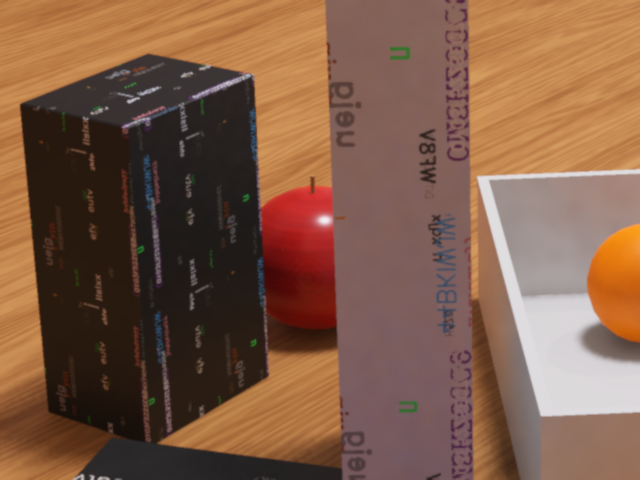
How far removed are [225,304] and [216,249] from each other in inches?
1.28

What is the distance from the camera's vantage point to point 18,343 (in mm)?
1202

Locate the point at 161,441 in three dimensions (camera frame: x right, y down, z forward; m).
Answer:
(-0.080, 0.102, 1.085)

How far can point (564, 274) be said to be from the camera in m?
1.227

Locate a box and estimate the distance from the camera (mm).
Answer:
(147, 244), 1045 mm

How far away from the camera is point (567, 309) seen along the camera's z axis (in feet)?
3.973

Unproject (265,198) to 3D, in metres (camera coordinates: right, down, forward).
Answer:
(-0.036, -0.027, 1.400)

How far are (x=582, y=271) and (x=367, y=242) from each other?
0.419 meters

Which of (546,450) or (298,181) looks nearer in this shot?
(546,450)

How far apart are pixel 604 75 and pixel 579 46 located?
77mm

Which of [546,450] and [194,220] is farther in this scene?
[194,220]

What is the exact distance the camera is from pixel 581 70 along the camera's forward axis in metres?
1.628

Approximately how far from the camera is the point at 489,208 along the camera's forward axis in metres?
1.163

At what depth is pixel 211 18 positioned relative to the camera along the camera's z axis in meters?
1.796

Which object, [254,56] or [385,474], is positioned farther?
[254,56]

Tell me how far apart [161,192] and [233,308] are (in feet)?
0.309

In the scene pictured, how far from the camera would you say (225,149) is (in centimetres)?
108.0

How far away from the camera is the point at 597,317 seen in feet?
3.935
